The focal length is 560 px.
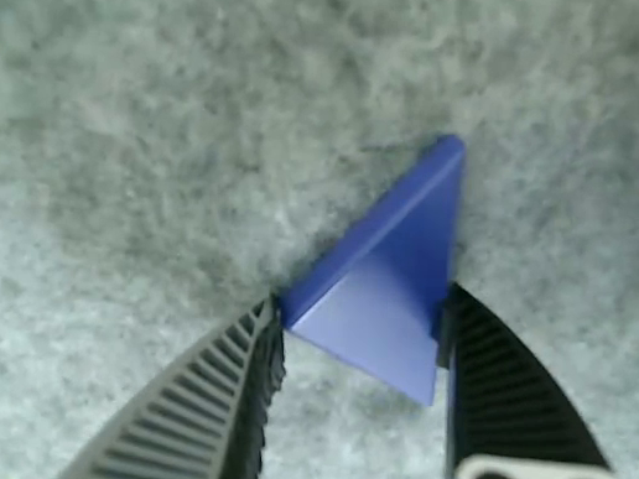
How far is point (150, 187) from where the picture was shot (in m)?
0.118

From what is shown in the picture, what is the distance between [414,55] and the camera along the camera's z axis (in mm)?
110

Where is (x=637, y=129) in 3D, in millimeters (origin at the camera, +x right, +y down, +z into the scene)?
(72, -25, 126)

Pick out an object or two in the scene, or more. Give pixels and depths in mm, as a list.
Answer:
- dark blue triangle (384, 275): 120 mm

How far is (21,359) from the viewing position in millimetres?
135

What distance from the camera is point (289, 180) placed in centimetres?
12.2

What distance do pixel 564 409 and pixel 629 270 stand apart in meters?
0.074

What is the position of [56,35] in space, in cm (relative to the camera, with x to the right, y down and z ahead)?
(-4.6, -3.6, 10.0)

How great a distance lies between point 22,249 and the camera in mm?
120

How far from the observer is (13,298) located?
0.126 meters

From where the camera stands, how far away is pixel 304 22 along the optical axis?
0.104 metres

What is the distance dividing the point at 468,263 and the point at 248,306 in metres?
0.055

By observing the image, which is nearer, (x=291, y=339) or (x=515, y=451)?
(x=515, y=451)

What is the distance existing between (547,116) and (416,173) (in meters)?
0.031

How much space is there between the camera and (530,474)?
2.90 inches

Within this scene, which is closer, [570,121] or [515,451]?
[515,451]

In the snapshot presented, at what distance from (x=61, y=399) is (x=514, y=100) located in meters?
0.128
